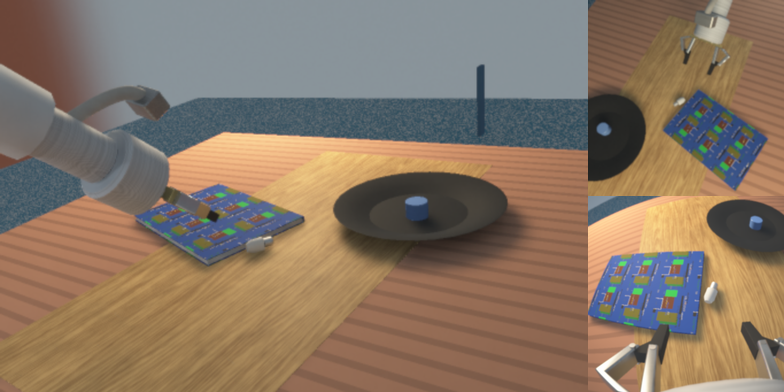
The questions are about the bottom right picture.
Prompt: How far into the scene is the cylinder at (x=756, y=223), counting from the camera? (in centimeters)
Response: Roughly 26.1 cm.

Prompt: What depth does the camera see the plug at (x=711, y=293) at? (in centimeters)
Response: Approximately 21.2 cm.

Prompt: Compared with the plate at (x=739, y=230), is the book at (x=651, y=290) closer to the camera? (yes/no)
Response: yes

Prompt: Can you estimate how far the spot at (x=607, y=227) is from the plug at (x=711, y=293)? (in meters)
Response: Approximately 0.466 m.

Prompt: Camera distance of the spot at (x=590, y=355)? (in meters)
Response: Its depth is about 0.215 m.

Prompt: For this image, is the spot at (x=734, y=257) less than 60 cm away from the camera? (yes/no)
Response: yes

